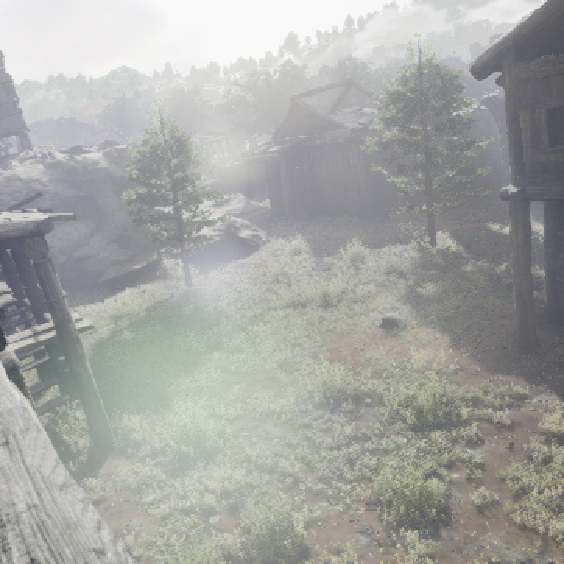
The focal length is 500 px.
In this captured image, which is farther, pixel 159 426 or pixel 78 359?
pixel 159 426

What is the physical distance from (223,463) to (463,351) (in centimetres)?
728

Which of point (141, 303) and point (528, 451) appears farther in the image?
point (141, 303)

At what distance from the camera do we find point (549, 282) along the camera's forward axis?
50.5 ft

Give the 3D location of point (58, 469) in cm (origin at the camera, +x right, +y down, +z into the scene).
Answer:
(-67, 54, 149)

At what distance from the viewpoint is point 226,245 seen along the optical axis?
26.1 metres

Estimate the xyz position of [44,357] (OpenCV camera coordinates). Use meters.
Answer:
(-6.67, 2.07, 13.59)

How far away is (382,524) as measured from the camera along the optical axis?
30.6 feet

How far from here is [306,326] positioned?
672 inches

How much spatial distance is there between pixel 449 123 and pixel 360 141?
30.7ft

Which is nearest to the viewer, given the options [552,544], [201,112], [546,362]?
[552,544]

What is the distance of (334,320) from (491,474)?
769cm

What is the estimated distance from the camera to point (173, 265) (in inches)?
954

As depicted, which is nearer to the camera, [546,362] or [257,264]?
[546,362]

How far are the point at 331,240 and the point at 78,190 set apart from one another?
46.1 feet

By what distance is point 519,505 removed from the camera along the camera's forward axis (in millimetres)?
9568

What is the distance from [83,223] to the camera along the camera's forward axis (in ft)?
83.6

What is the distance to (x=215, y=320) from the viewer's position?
1863cm

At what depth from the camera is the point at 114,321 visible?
19549mm

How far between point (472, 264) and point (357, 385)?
10.4 meters

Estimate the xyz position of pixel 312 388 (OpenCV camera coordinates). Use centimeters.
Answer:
(65, 253, 1304)

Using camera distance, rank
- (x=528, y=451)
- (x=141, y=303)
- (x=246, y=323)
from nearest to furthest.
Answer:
(x=528, y=451) < (x=246, y=323) < (x=141, y=303)

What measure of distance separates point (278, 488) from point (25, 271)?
7.88m
